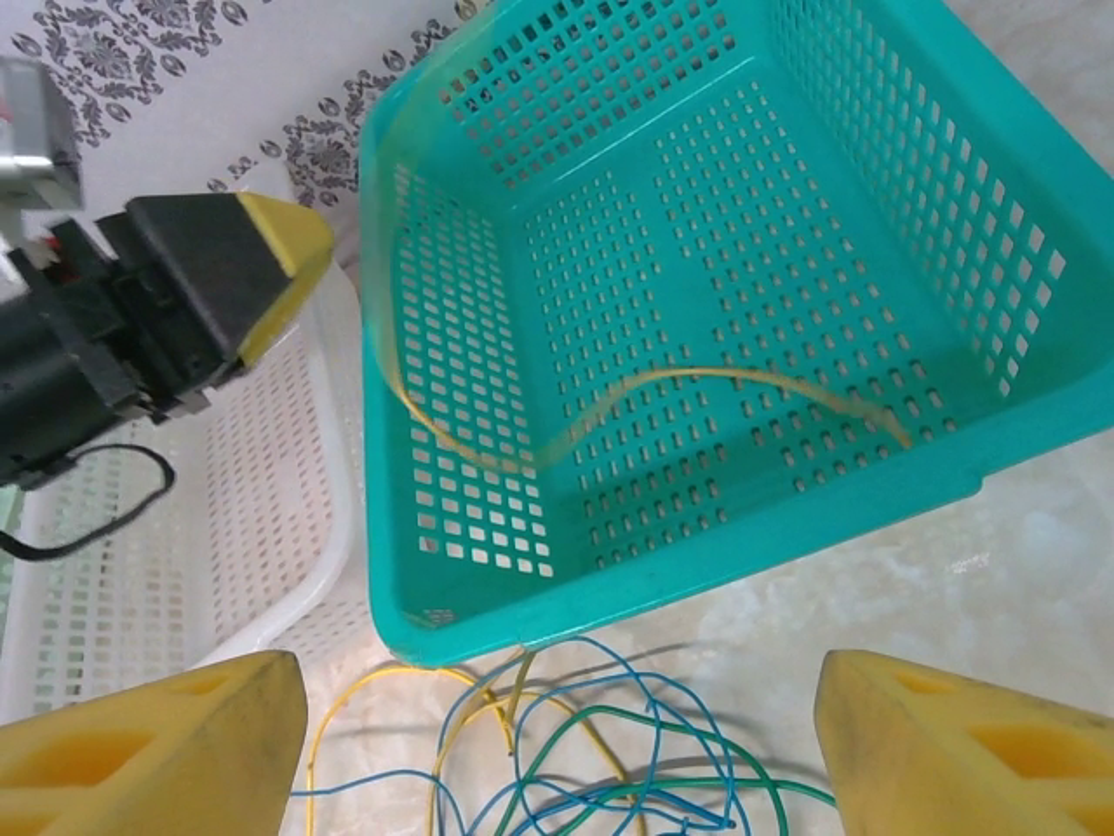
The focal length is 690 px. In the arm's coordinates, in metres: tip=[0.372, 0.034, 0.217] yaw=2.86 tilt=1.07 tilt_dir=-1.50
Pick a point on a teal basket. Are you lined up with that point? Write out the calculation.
Teal basket: at (813, 190)
Going straight down, the gripper lands at: (857, 759)
Gap right in the image ≈ 0.035 m, after correcting for the viewing angle (in raw pixels, the point is left of the landing spot)
Gap up in the image ≈ 0.257 m
Image right, in the arm's axes = (cos(yaw), sin(yaw)) = (cos(2.86), sin(2.86)) = (-0.961, 0.278)
Image up, in the arm's axes = (-sin(yaw), cos(yaw)) = (-0.278, -0.961)
Move = gap right * image right + gap up * image up = 0.035 * (-0.961, 0.278) + 0.257 * (-0.278, -0.961) = (-0.105, -0.237) m
Goal = tip + move = (0.372, 0.034) + (-0.105, -0.237) = (0.267, -0.203) m
Length of the move = sqrt((-0.105)^2 + (-0.237)^2) = 0.259 m
Lined up (within 0.02 m)? 0.259 >= 0.02, so no
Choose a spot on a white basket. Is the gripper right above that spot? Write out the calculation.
White basket: at (237, 565)
Going straight down, the gripper lands at: (857, 759)
Gap right in the image ≈ -0.378 m
Gap up in the image ≈ 0.132 m
Image right, in the arm's axes = (cos(yaw), sin(yaw)) = (cos(2.86), sin(2.86)) = (-0.961, 0.278)
Image up, in the arm's axes = (-sin(yaw), cos(yaw)) = (-0.278, -0.961)
Move = gap right * image right + gap up * image up = -0.378 * (-0.961, 0.278) + 0.132 * (-0.278, -0.961) = (0.327, -0.232) m
Goal = tip + move = (0.372, 0.034) + (0.327, -0.232) = (0.699, -0.198) m
Length of the move = sqrt(0.327^2 + (-0.232)^2) = 0.401 m
Lined up (within 0.02 m)? 0.401 >= 0.02, so no
